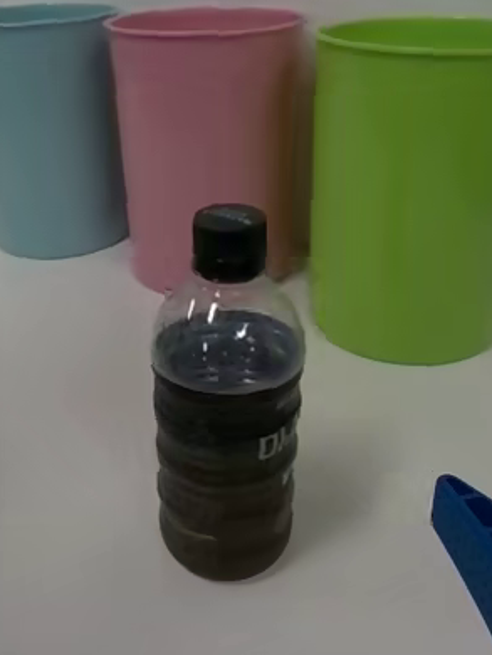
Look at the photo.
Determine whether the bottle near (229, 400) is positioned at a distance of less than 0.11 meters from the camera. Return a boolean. false
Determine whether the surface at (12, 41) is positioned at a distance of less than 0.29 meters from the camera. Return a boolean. false
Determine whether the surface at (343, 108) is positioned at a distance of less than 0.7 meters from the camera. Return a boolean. true
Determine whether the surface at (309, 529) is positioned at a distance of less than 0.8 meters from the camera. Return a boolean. true
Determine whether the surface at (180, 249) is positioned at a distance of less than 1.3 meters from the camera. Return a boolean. true
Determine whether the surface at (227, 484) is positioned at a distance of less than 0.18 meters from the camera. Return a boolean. false
